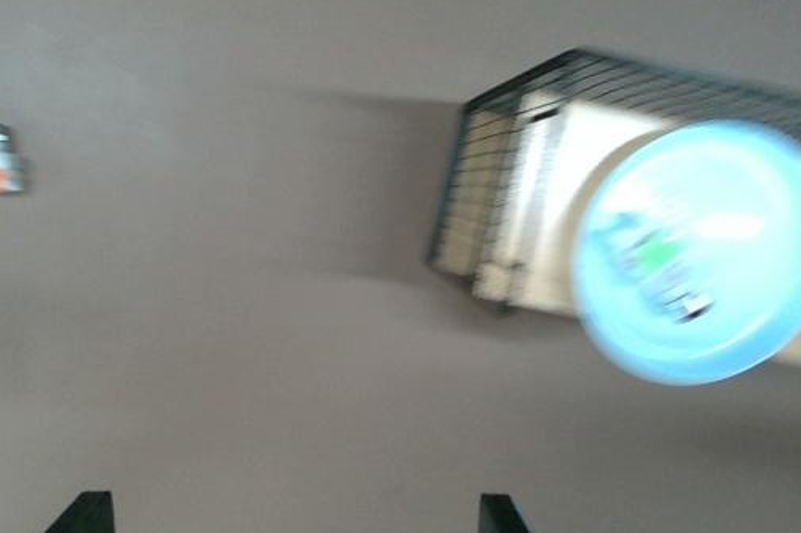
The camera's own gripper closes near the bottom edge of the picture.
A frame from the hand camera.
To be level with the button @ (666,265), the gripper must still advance 28.2 cm.
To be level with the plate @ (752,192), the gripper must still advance 27.8 cm.
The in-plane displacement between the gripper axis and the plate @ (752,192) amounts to 30.3 cm right and 11.0 cm up.
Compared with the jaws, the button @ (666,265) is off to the right.
